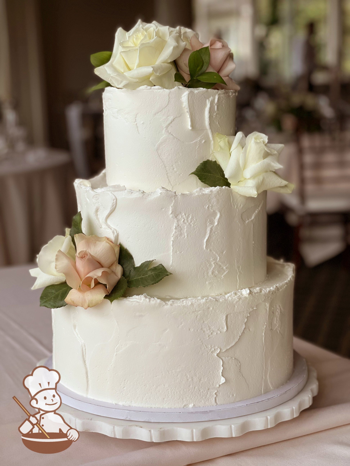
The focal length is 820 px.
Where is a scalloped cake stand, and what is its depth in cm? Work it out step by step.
Location: (198, 425)
Edges: (71, 425), (310, 405)
Size in pixels = √((310 − 71)² + (425 − 405)²) = 240 px
Real size ≈ 26.1 cm
Distance = focal length × real size / size in pixels = 820 × 26.1 / 240 = 89.2 cm
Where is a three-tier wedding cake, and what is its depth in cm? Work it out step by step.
Location: (177, 229)
Edges: (172, 30), (172, 407)
Size in pixels = 407 − 30 = 377 px
Real size ≈ 42.7 cm
Distance = focal length × real size / size in pixels = 820 × 42.7 / 377 = 92.9 cm
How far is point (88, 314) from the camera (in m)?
0.927
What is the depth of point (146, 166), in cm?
93.6
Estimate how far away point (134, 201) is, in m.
0.911
